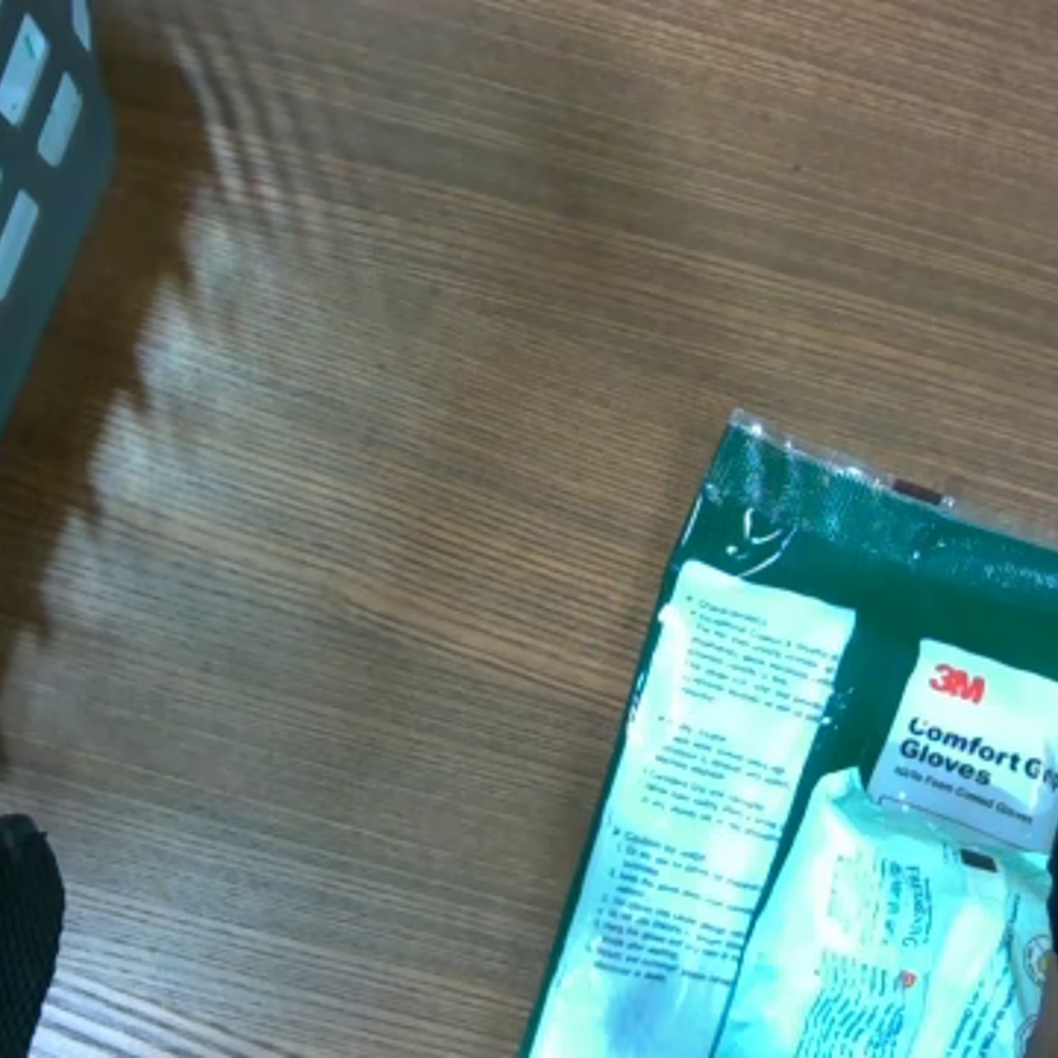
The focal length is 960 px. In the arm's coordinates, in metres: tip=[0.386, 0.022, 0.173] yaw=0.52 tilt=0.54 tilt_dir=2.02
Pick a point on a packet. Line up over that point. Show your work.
Packet: at (886, 656)
Where the gripper would land: (530, 700)
Offset right in the image ≈ 0.101 m
Offset up in the image ≈ 0.014 m
Image right, in the arm's axes = (cos(yaw), sin(yaw)) = (cos(0.52), sin(0.52)) = (0.868, 0.497)
Image up, in the arm's axes = (-sin(yaw), cos(yaw)) = (-0.497, 0.868)
Move = offset right · image right + offset up · image up = 0.101 · (0.868, 0.497) + 0.014 · (-0.497, 0.868) = (0.081, 0.062) m
New position = tip + move = (0.386, 0.022) + (0.081, 0.062) = (0.467, 0.084) m
Length of the move = √(0.081² + 0.062²) = 0.102 m
Lined up to begin with (within 0.02 m)? 0.102 ≥ 0.02, so no
